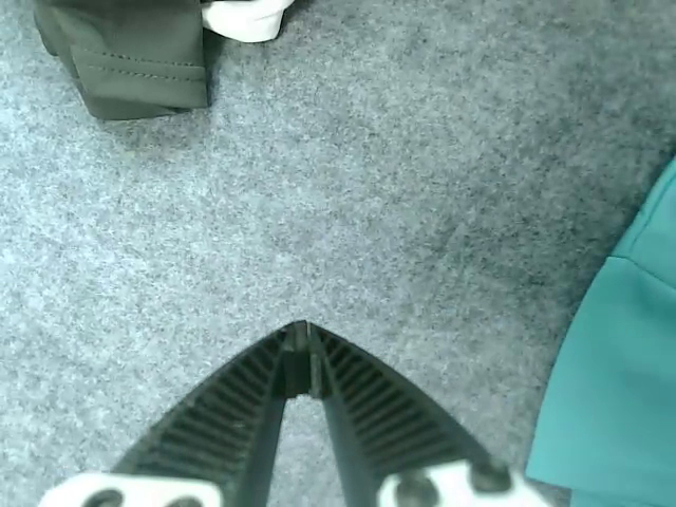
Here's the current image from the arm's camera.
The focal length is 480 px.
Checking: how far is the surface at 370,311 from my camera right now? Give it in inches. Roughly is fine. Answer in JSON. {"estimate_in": 8}
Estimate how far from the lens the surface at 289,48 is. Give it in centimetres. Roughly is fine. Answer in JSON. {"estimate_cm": 21}
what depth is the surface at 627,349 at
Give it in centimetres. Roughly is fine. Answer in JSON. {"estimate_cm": 21}
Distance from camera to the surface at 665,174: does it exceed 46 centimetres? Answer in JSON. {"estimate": false}
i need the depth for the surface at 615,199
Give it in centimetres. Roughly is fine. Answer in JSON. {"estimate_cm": 20}
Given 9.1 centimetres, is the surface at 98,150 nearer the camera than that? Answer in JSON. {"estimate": false}
